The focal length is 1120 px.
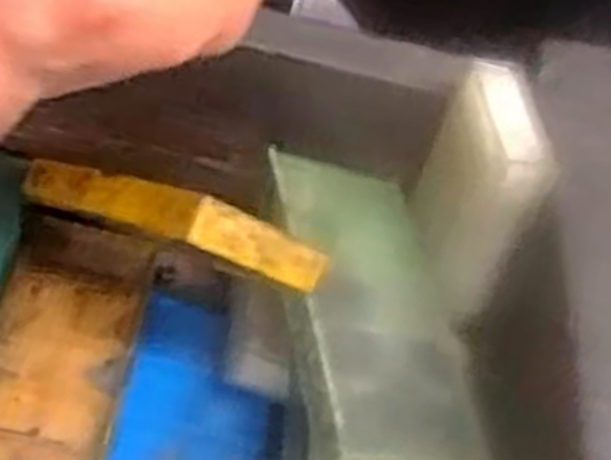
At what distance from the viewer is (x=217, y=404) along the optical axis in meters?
0.301

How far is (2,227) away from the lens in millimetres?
297

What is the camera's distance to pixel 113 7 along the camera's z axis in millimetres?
197

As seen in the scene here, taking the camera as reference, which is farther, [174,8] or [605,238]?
[605,238]

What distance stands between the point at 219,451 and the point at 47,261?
7.6 cm

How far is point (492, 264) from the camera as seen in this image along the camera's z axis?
0.277 m

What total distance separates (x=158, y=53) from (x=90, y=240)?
0.126 metres

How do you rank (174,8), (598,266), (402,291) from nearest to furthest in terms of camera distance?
(174,8)
(598,266)
(402,291)

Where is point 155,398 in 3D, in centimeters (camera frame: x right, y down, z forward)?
(-4.0, 4.5, 29.5)

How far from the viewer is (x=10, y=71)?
0.667 ft

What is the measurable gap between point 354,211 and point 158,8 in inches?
3.94

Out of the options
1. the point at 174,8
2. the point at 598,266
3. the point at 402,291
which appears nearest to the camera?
the point at 174,8

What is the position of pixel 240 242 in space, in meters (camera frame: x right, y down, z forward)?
(-0.014, 0.003, 0.244)

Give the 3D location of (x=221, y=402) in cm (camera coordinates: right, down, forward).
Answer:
(-2.3, 4.7, 30.1)

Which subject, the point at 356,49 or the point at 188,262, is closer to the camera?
the point at 356,49

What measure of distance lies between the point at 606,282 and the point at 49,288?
15.5 cm

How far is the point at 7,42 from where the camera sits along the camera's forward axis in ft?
0.648

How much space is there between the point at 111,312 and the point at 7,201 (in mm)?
42

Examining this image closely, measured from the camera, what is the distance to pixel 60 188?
27.8 centimetres

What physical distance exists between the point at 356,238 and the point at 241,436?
0.062 meters

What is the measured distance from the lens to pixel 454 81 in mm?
286

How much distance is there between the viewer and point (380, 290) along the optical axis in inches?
10.90

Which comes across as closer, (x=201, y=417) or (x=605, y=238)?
(x=605, y=238)
